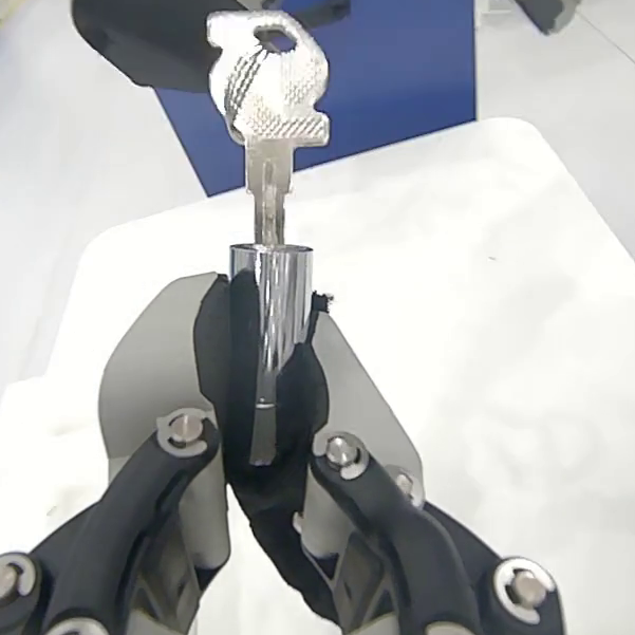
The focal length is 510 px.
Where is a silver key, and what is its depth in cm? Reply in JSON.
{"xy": [265, 93], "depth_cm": 10.6}
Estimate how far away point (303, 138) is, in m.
0.110
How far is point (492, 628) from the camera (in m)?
0.068
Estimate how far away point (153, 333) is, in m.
0.106
